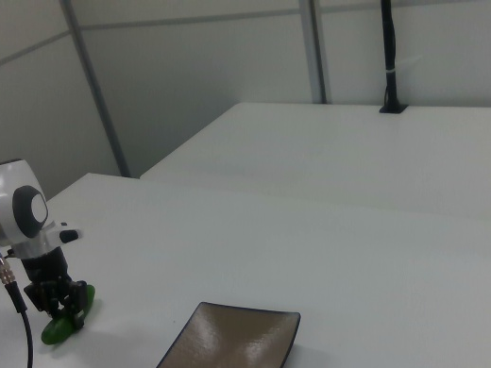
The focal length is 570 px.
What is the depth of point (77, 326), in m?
1.16
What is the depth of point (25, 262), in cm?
108.8
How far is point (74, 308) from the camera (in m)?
1.14
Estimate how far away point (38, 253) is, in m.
1.07
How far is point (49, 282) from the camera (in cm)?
112.6
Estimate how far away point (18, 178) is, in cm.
100.9
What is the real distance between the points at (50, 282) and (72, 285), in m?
0.05
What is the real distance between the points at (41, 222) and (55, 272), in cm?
14.3
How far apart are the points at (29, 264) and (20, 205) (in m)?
0.17
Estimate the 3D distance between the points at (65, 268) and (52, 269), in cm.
3.2
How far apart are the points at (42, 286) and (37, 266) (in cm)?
7.0
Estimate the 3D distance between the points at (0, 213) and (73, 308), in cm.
27.3
